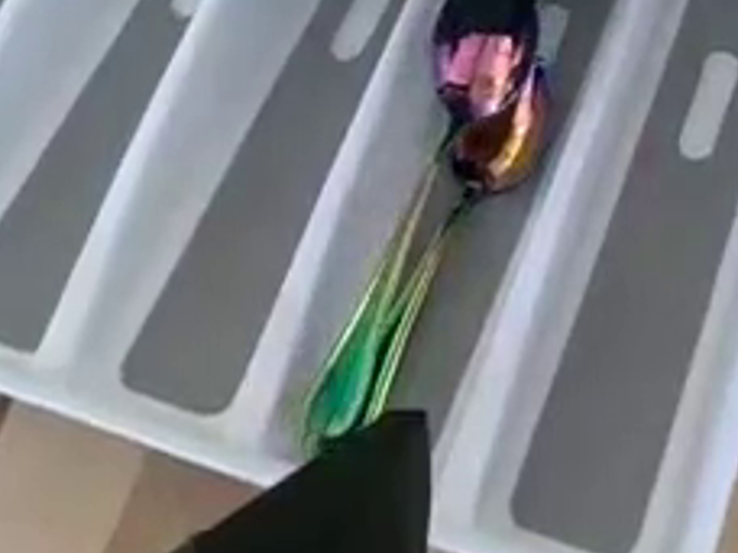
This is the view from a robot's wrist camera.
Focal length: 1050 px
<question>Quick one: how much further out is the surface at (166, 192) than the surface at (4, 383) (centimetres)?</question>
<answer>roughly 4.7 cm</answer>
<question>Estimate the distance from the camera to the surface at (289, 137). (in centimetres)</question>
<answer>roughly 33.7 cm</answer>
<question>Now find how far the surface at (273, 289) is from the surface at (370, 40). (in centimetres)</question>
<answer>roughly 9.1 cm</answer>
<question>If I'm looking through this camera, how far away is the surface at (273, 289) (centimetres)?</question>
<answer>roughly 31.5 cm</answer>
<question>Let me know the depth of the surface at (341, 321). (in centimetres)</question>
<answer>roughly 30.5 cm</answer>
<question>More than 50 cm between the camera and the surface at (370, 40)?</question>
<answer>no</answer>
